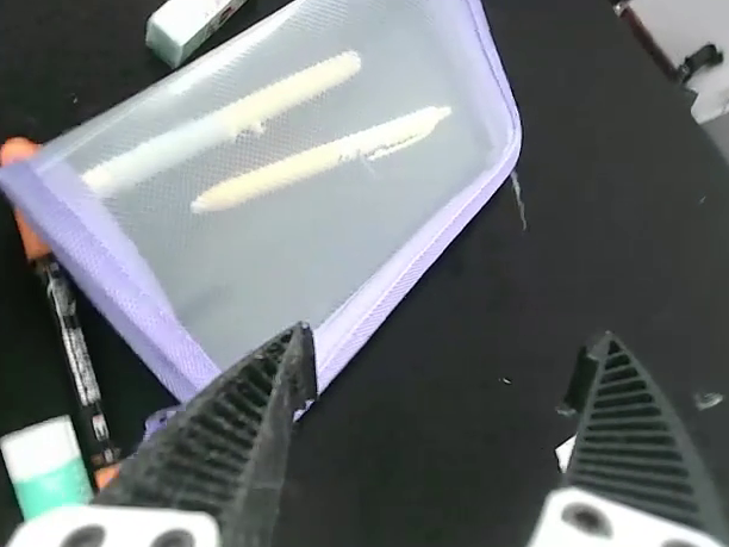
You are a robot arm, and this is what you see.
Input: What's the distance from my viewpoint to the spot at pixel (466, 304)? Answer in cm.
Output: 27.0 centimetres
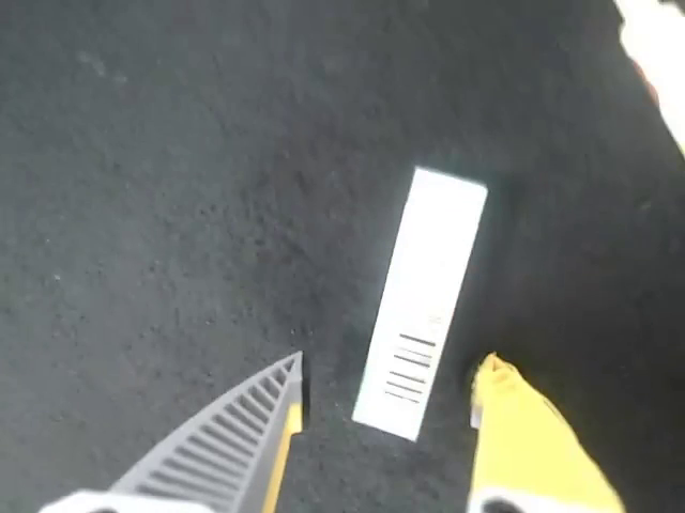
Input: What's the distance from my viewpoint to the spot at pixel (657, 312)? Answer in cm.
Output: 12.5 centimetres
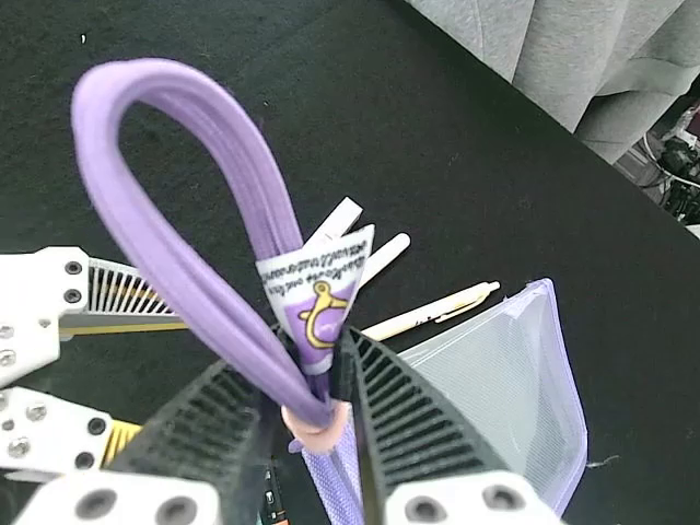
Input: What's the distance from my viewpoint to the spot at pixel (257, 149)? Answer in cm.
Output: 10.0 centimetres
